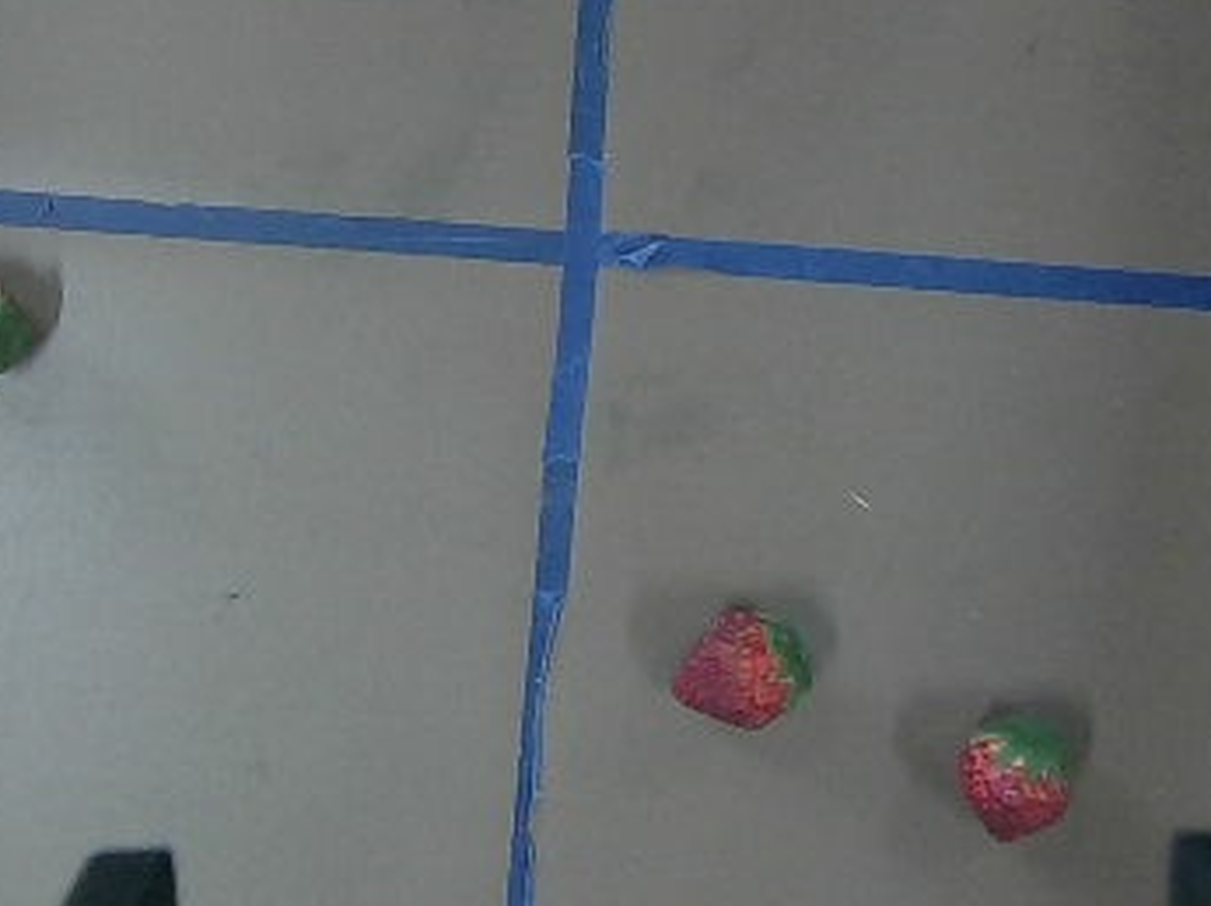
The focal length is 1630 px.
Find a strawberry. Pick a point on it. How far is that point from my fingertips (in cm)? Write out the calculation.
Where the fingertips would meet: at (664, 880), depth ≈ 16.0 cm
Strawberry: at (740, 676), depth ≈ 45.0 cm
Ahead = object depth − fingertip depth = 45.0 − 16.0 = 29.0 cm
Right of the fingertips ≈ 4.3 cm
Down from the fingertips ≈ 4.8 cm
Straight-line distance = √(ahead² + right² + down²) = √(29.0² + 4.3² + 4.8²) = 29.7 cm
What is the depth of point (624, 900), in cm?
48.3
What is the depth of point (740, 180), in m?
0.46
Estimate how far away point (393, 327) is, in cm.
46.6
